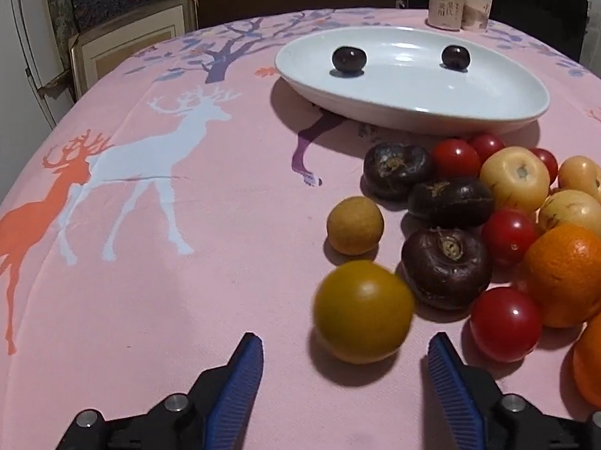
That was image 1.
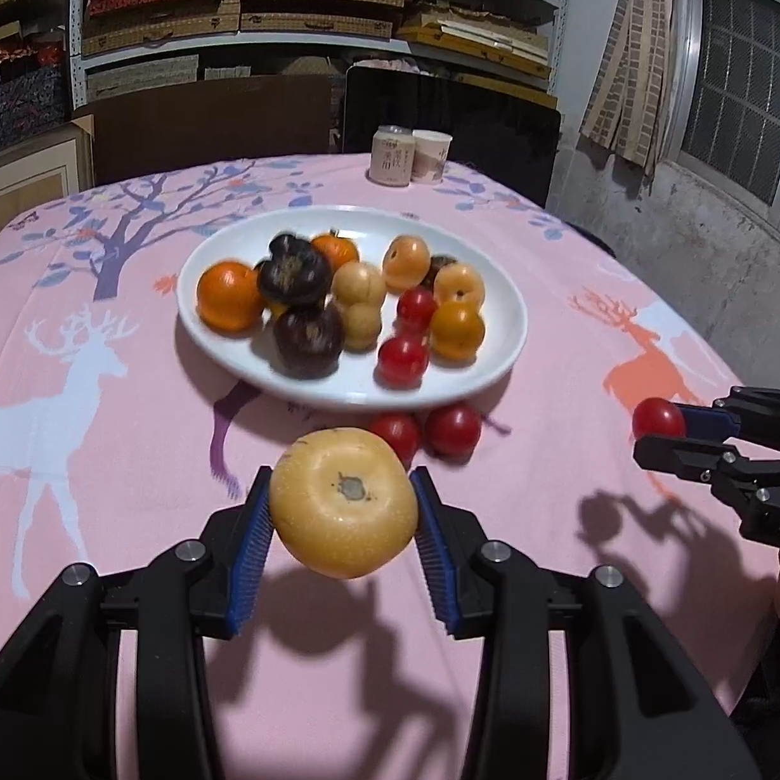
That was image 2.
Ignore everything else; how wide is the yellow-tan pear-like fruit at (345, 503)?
Width-wise, the yellow-tan pear-like fruit at (345, 503) comes in at 4.0 centimetres.
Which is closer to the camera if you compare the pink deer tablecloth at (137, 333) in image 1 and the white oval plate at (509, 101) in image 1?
Looking at the pink deer tablecloth at (137, 333) in image 1 and the white oval plate at (509, 101) in image 1, what sits nearer the lens is the pink deer tablecloth.
